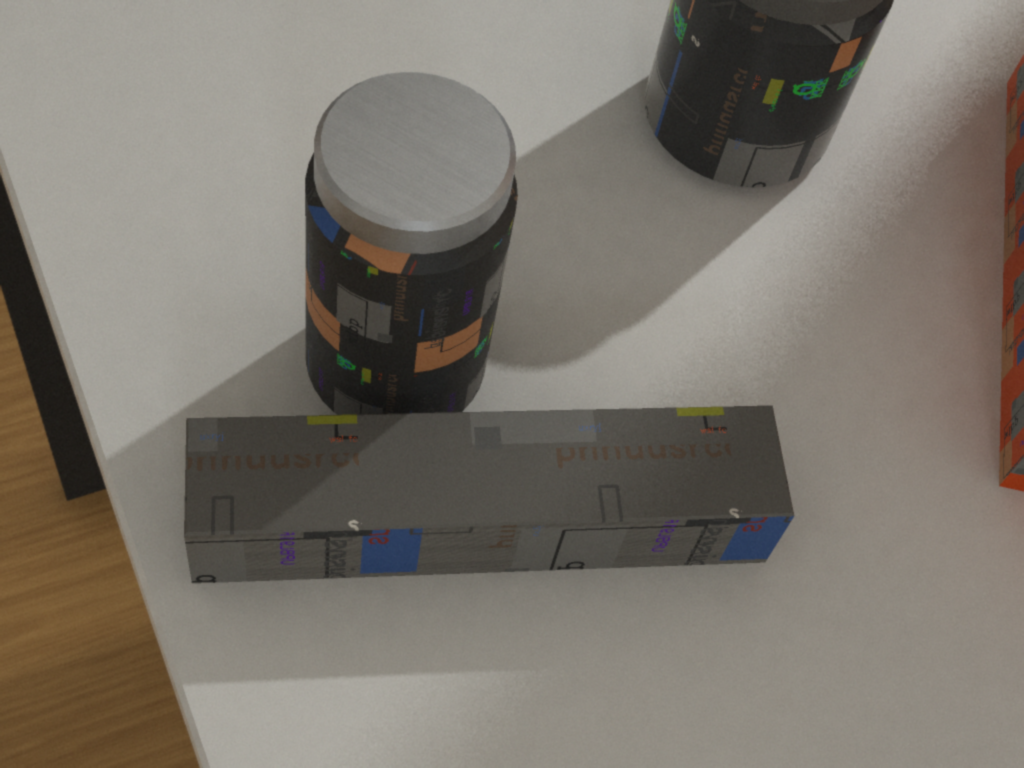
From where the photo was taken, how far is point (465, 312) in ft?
1.559

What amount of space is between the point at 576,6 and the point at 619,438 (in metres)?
0.232

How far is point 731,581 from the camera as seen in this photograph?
20.61 inches

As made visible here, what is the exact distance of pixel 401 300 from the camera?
0.458 metres

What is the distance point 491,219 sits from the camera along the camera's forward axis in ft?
1.464

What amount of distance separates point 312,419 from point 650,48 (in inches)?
9.69

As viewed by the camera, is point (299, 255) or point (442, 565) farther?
point (299, 255)

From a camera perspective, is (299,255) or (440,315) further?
(299,255)

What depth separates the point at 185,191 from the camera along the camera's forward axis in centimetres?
58.0

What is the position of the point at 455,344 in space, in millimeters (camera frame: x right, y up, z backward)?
(-18, 13, -489)

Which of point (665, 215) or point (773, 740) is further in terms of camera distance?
point (665, 215)

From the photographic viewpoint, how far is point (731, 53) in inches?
21.57

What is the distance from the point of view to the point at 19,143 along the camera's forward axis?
1.910 ft

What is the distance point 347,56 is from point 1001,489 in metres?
0.305

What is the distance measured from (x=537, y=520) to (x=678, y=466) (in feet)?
0.168

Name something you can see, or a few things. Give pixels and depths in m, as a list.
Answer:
- jar [405,244]: 0.438 m

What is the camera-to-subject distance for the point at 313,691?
19.19 inches

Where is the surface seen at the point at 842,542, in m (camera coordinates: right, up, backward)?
(0.115, -0.055, -0.536)
